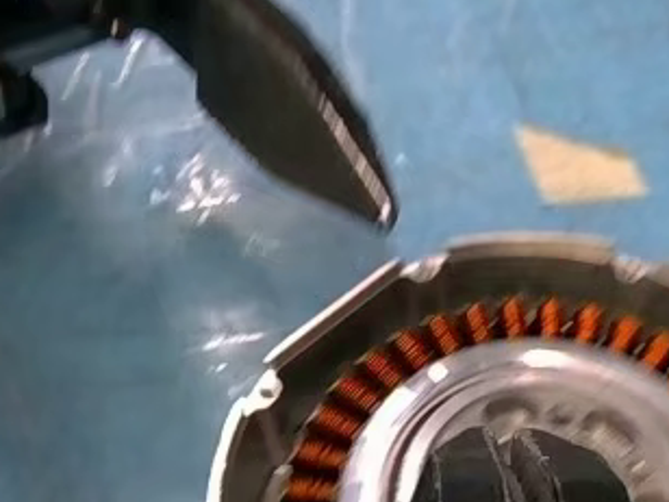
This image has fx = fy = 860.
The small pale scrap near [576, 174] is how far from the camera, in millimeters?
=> ~201mm
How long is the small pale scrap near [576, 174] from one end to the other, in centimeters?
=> ~2.9cm
